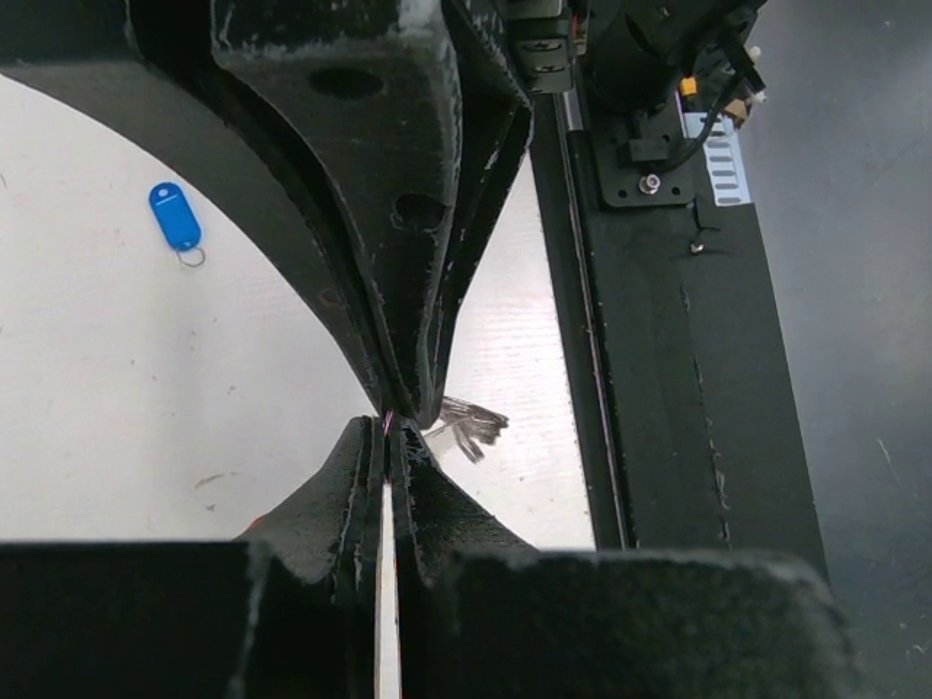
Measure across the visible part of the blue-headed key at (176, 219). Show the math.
Actual size ≈ 5.8 cm
Edges: (158, 183), (199, 264)
Size in pixels = √((199 - 158)² + (264 - 183)²) = 91 px
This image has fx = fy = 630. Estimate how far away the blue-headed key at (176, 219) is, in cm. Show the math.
Depth = focal length × actual size / size in pixels = 630 × 5.8 / 91 = 40.2 cm
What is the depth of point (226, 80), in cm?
7.5
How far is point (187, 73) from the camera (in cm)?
7.1
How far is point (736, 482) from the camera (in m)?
0.414
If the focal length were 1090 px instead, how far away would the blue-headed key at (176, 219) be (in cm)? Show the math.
Depth = focal length × actual size / size in pixels = 1090 × 5.8 / 91 = 69.5 cm
